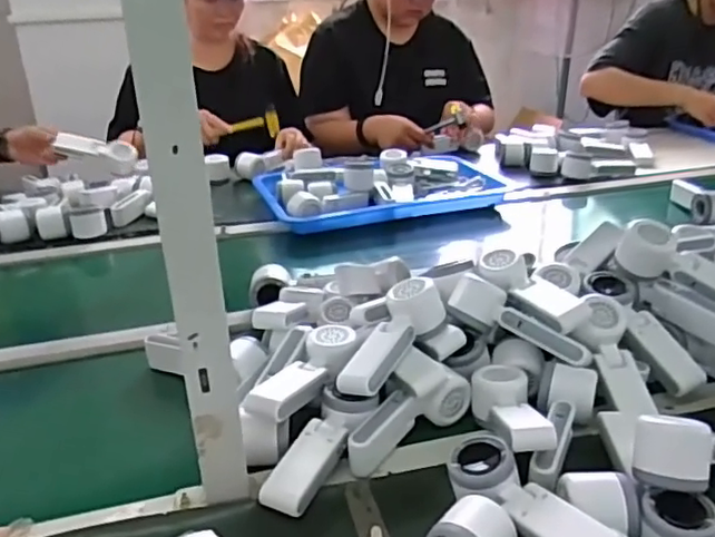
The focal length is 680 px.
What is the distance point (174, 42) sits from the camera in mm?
467

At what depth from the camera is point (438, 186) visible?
4.635 feet

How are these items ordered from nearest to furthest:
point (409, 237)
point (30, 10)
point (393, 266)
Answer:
point (393, 266) < point (409, 237) < point (30, 10)

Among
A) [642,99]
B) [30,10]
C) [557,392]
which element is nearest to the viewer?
[557,392]

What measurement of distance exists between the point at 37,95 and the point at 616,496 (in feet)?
7.585

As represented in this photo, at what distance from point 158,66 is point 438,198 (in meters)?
0.919

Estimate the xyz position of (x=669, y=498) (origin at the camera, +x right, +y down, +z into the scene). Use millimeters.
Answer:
(254, 187, 553)

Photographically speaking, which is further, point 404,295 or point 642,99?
point 642,99

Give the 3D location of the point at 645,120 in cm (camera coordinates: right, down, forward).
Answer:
(81.0, -41.5, 191.7)

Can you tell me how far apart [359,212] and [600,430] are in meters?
0.660

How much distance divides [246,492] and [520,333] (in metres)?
0.331

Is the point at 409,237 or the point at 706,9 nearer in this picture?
the point at 409,237

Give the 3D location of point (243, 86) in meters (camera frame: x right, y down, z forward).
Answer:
(-0.298, -0.476, 1.780)

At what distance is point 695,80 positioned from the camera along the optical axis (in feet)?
6.262

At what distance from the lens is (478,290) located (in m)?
0.787

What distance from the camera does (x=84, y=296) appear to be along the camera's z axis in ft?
7.714

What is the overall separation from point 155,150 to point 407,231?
2.759 ft

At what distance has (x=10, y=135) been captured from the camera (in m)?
1.404

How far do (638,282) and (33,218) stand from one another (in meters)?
1.012

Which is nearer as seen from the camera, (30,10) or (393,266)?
(393,266)

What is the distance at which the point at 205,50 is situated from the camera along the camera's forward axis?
65.25 inches

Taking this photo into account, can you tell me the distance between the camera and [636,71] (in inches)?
74.71

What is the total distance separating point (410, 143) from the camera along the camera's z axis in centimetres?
166.0
